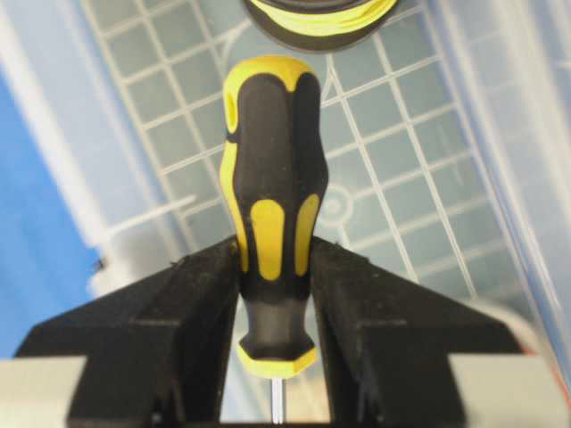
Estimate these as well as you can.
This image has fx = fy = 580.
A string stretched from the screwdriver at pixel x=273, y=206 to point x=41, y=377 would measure 63 mm.
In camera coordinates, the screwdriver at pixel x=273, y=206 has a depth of 128 mm.
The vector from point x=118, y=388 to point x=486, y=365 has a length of 49 mm.
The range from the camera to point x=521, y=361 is 78 mm.
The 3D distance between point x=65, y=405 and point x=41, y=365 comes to 6 mm.
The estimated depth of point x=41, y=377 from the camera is 78 mm.
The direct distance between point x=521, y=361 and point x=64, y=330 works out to 65 mm.
